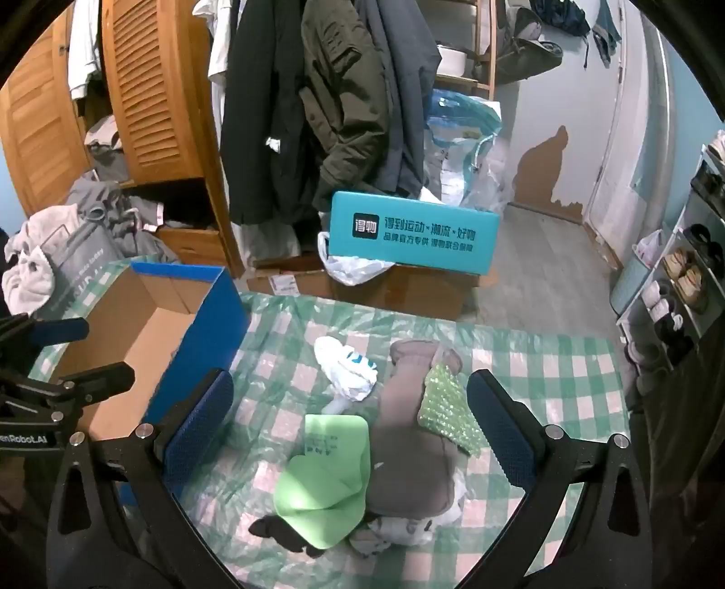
[INFO] viewer distance to the spot at pixel [406, 365]: 31.1 cm
[INFO] closer: the spot at pixel [551, 281] or the crumpled white cloth located at [347, 367]: The crumpled white cloth located at [347, 367]
[INFO] greater camera distance (the green-white checkered plastic cover located at [544, 376], the brown-grey soft garment located at [413, 435]): The green-white checkered plastic cover
[INFO] viewer distance to the teal box located at [413, 234]: 53.9 cm
[INFO] closer: the spot at pixel [387, 188] or the light green foam sheet located at [326, 476]: The light green foam sheet located at [326, 476]
[INFO] depth separation the spot at pixel [235, 359] to the spot at pixel [583, 235]: 89.1 cm
[INFO] the teal box located at [413, 234] / the spot at pixel [551, 281] distance: 87.7 cm
[INFO] the spot at pixel [531, 224] depth (from camera): 130.3 cm
